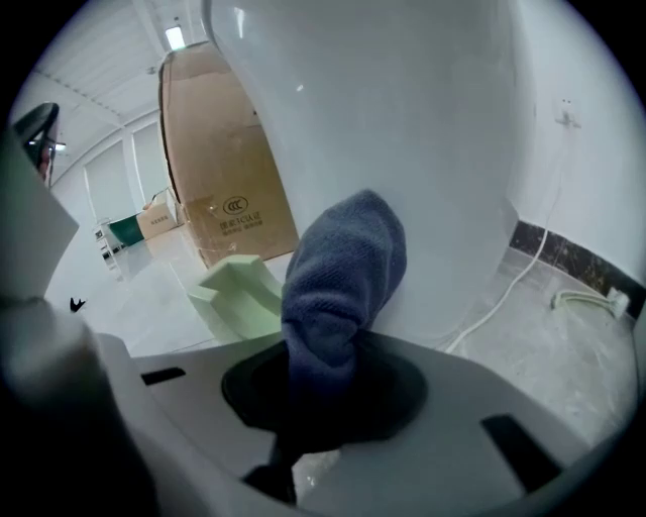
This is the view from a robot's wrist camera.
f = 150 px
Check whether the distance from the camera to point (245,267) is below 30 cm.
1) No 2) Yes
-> 2)
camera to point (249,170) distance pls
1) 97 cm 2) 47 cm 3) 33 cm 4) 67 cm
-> 3)
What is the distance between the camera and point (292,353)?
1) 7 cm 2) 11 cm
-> 1)
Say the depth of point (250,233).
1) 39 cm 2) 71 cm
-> 1)
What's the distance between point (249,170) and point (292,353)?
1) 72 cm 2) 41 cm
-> 2)
